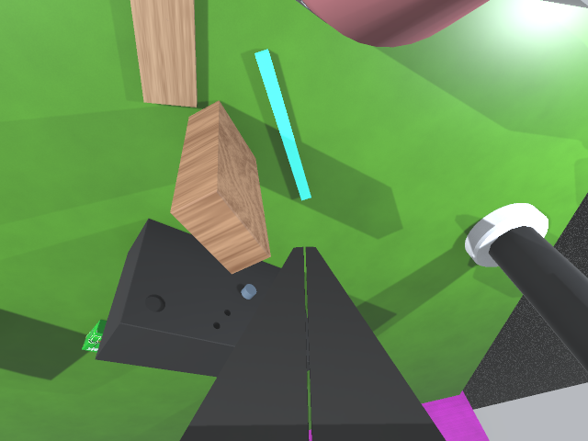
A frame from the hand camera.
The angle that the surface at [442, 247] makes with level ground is 0°.
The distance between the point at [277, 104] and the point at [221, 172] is 10 cm.
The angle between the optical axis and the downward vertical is 42°.
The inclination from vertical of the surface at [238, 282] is 1°.
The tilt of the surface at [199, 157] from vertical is 0°.
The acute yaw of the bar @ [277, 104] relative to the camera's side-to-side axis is 75°.
